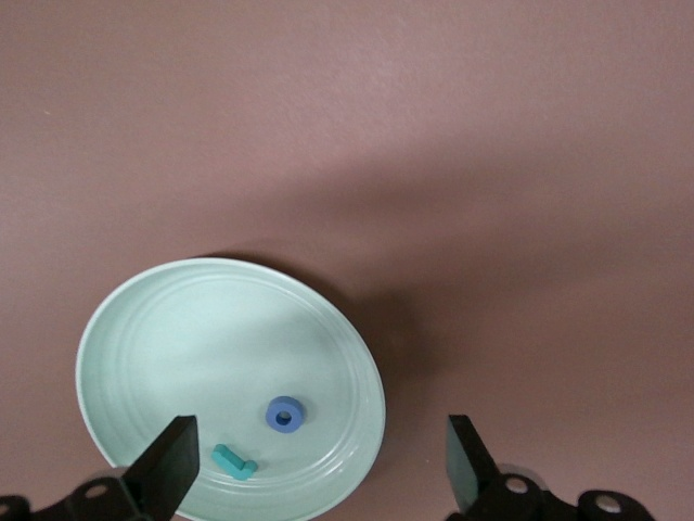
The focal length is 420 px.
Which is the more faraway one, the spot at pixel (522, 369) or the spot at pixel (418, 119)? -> The spot at pixel (522, 369).
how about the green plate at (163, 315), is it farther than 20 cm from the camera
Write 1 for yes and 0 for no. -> 1
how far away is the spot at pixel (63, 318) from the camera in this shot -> 28.0 cm.
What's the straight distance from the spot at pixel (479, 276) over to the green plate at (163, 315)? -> 20.1 cm.
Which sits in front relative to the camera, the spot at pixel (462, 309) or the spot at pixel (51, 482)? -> The spot at pixel (462, 309).
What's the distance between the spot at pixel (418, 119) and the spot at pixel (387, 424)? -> 19.9 cm.
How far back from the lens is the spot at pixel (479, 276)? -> 25.5 cm.
